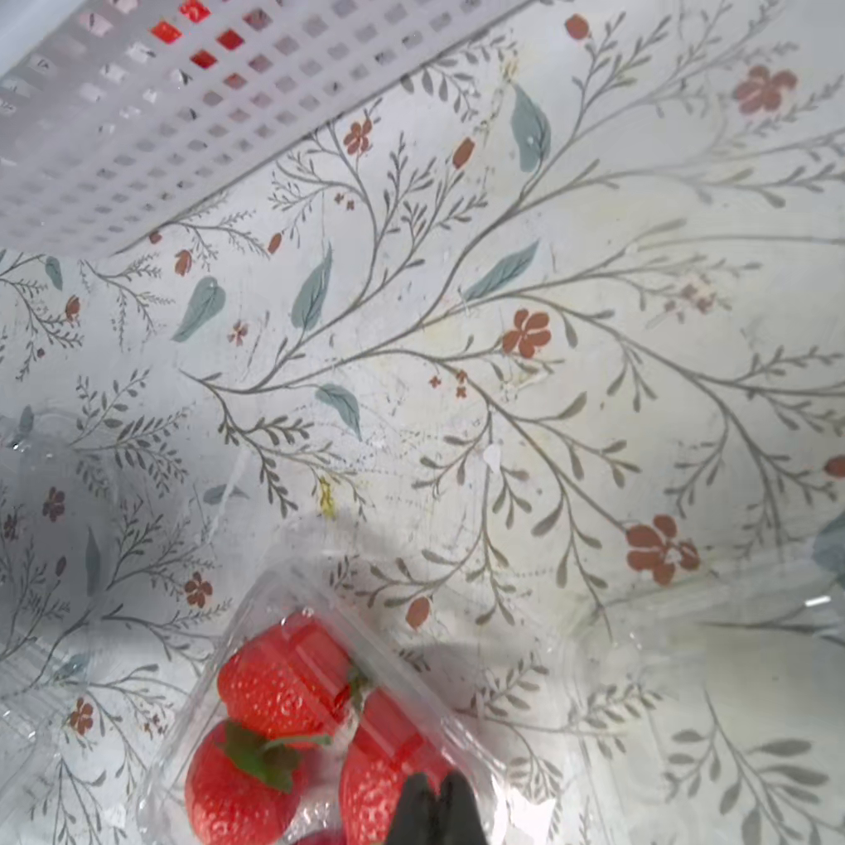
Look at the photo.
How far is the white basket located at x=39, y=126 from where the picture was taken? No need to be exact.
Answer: 7 in
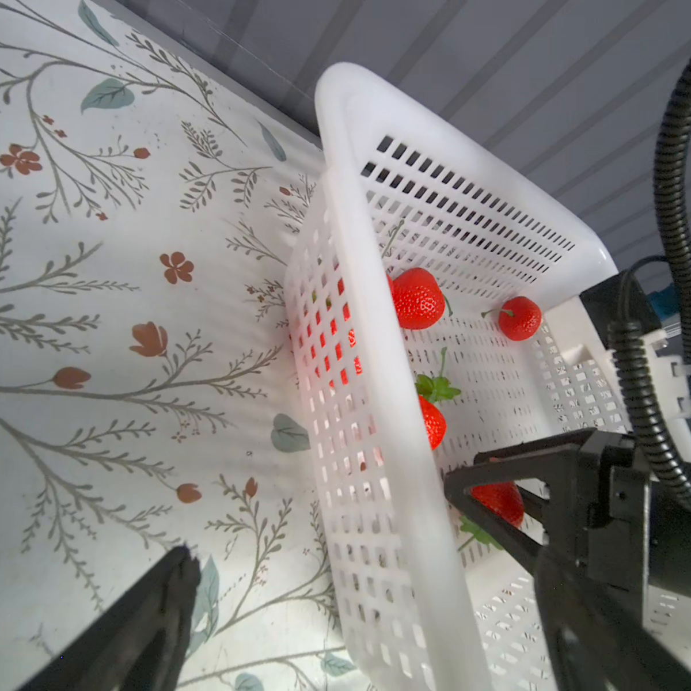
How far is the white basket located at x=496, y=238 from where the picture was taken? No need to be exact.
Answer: 11 in
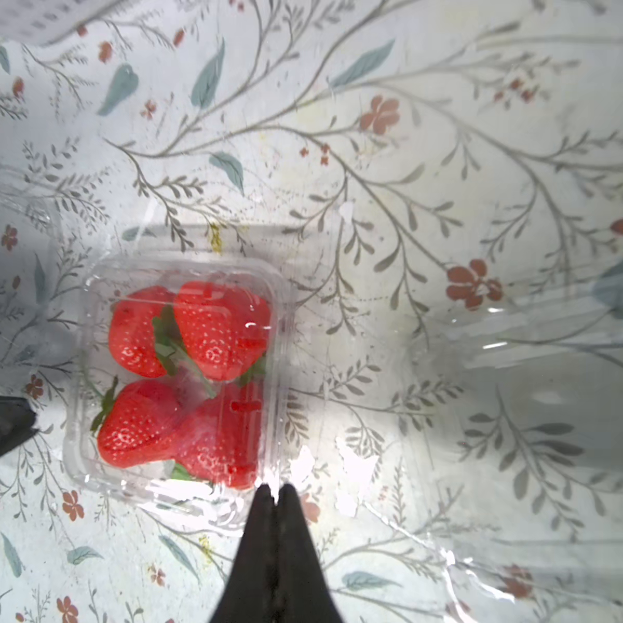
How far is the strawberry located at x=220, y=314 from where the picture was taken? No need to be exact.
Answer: 5 in
